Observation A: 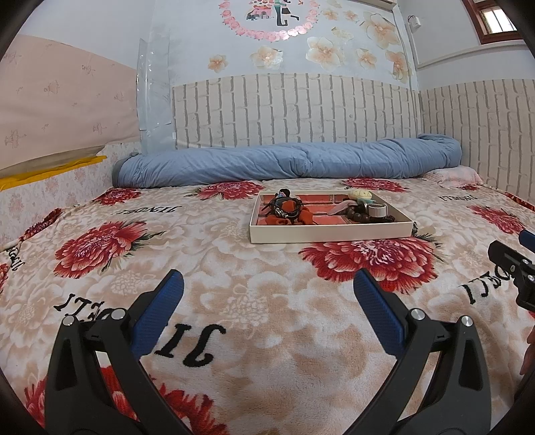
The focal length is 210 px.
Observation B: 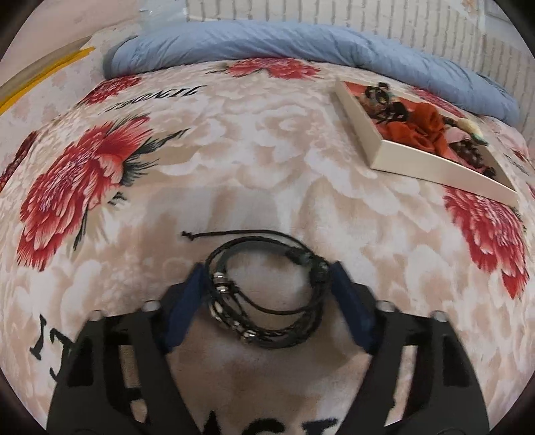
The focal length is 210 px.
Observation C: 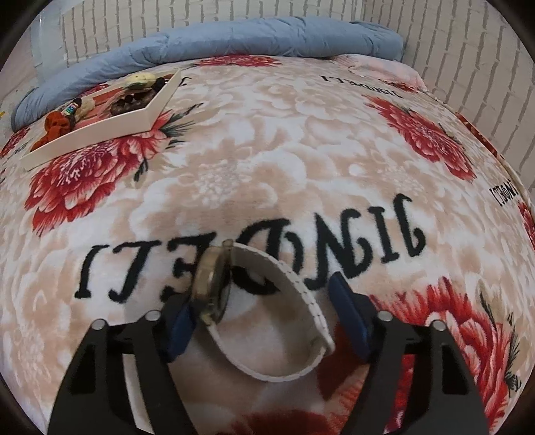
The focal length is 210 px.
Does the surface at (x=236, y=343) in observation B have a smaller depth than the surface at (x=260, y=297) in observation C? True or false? True
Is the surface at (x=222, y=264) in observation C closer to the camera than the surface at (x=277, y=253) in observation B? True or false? True
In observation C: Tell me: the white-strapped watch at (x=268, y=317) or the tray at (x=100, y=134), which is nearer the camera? The white-strapped watch
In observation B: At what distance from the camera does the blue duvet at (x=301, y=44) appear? 47 centimeters
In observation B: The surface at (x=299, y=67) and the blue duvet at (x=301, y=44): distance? 14 centimeters
